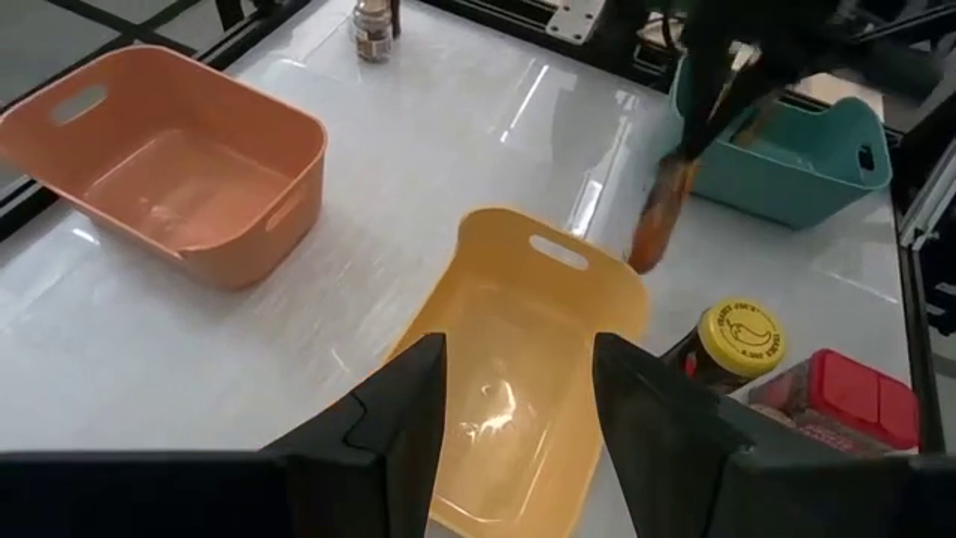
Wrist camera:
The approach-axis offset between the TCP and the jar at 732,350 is 15.5 cm.
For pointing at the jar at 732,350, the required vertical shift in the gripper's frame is down.
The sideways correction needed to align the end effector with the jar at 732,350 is 13.7 cm to the right.
